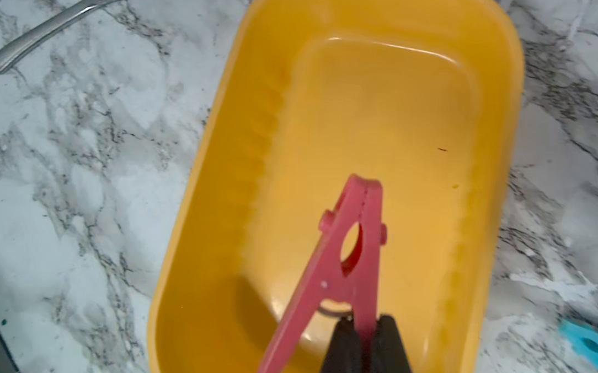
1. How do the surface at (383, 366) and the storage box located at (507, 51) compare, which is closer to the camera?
The surface at (383, 366).
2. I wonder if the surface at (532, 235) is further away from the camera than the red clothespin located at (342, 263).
Yes.
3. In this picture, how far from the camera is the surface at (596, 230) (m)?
Roughly 0.201 m.
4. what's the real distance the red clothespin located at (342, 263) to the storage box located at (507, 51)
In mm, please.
Roughly 143 mm.
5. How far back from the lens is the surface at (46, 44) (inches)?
Roughly 14.5 in.
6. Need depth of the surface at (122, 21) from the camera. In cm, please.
Roughly 34.2 cm.
